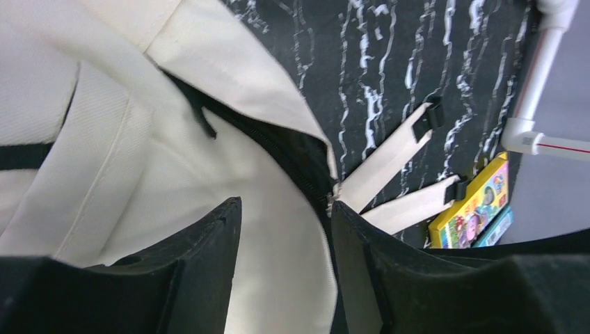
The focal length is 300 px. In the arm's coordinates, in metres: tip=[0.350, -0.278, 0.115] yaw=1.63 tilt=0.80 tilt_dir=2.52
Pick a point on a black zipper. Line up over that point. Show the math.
Black zipper: at (278, 149)
Spot straight below the gripper: (251, 184)
Gap right in the image ≈ 0.016 m
Gap up in the image ≈ 0.020 m
Image right, in the arm's axes = (cos(yaw), sin(yaw)) = (cos(1.63), sin(1.63)) = (-0.059, 0.998)
Image up, in the arm's axes = (-sin(yaw), cos(yaw)) = (-0.998, -0.059)
Move = gap right × image right + gap up × image up = 0.016 × (-0.059, 0.998) + 0.020 × (-0.998, -0.059) = (-0.021, 0.015) m
Goal = tip + move = (0.350, -0.278) + (-0.021, 0.015) = (0.329, -0.263) m
Length of the move = √((-0.021)² + 0.015²) = 0.026 m
Lined up already (within 0.02 m)? 0.026 ≥ 0.02, so no
